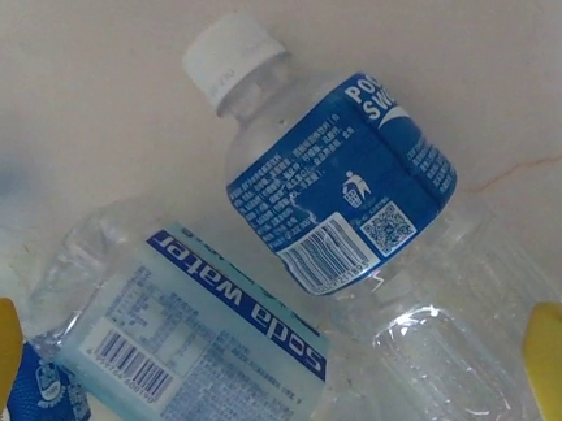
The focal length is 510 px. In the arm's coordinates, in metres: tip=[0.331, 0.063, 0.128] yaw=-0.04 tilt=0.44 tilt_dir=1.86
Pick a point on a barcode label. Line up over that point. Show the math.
Barcode label: at (329, 256)
Going straight down, the gripper lands at: (300, 250)
Offset right in the image ≈ 0.008 m
Offset up in the image ≈ -0.001 m
Image right, in the arm's axes = (cos(yaw), sin(yaw)) = (cos(-0.04), sin(-0.04)) = (0.999, -0.040)
Image up, in the arm's axes = (-sin(yaw), cos(yaw)) = (0.040, 0.999)
Move = offset right × image right + offset up × image up = 0.008 × (0.999, -0.040) + (-0.001) × (0.040, 0.999) = (0.008, -0.001) m
Goal = tip + move = (0.331, 0.063) + (0.008, -0.001) = (0.339, 0.062) m
Length of the move = √(0.008² + (-0.001)²) = 0.008 m
Already lined up (within 0.02 m)? 0.008 < 0.02, so yes
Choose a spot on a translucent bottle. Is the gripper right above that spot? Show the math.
Translucent bottle: at (206, 364)
Going straight down, the gripper lands at: (300, 250)
Offset right in the image ≈ -0.029 m
Offset up in the image ≈ -0.038 m
Image right, in the arm's axes = (cos(yaw), sin(yaw)) = (cos(-0.04), sin(-0.04)) = (0.999, -0.040)
Image up, in the arm's axes = (-sin(yaw), cos(yaw)) = (0.040, 0.999)
Move = offset right × image right + offset up × image up = -0.029 × (0.999, -0.040) + (-0.038) × (0.040, 0.999) = (-0.030, -0.037) m
Goal = tip + move = (0.331, 0.063) + (-0.030, -0.037) = (0.301, 0.026) m
Length of the move = √((-0.030)² + (-0.037)²) = 0.048 m
Lined up (within 0.02 m)? 0.048 ≥ 0.02, so no
